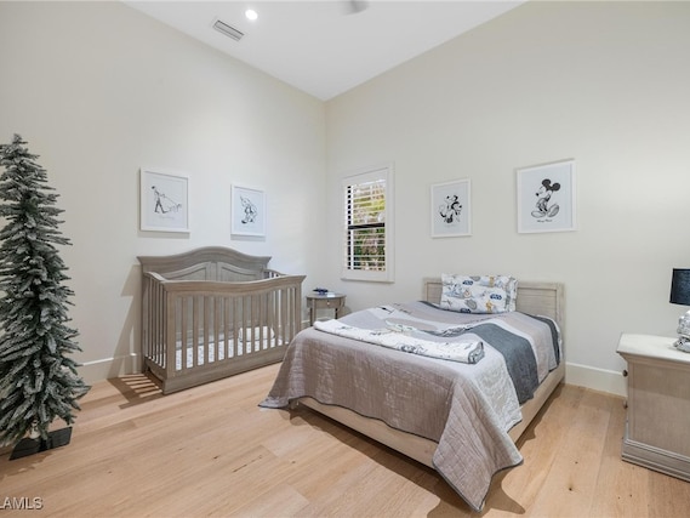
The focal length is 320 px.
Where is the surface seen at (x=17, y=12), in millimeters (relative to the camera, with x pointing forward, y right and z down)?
(2405, -2449, -1840)

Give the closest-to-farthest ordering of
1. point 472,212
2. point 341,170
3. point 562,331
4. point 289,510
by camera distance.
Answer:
point 289,510, point 562,331, point 472,212, point 341,170

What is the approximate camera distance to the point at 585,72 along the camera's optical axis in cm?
260

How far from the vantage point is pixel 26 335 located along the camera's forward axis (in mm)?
1731

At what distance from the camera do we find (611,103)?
2481 millimetres

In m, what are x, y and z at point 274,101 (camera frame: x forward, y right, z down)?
(4.07, -0.90, -2.00)

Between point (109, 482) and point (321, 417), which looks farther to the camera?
point (321, 417)

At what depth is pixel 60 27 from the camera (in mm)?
2582

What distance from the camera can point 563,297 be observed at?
2693mm

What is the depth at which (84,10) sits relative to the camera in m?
2.69

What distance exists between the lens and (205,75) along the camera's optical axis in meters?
3.43

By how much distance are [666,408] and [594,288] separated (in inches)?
45.7

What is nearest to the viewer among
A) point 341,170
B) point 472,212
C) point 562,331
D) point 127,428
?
point 127,428

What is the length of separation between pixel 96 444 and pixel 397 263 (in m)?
3.07

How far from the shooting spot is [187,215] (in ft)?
10.7

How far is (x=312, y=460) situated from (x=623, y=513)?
1.40 m

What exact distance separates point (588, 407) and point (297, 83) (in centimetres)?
456

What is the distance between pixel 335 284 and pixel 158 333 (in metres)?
2.36

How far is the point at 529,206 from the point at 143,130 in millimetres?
3618

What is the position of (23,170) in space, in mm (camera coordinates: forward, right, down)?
(1739, -1739, -478)

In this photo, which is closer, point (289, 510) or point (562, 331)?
point (289, 510)

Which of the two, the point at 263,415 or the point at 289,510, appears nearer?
the point at 289,510

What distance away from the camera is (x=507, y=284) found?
2.85m
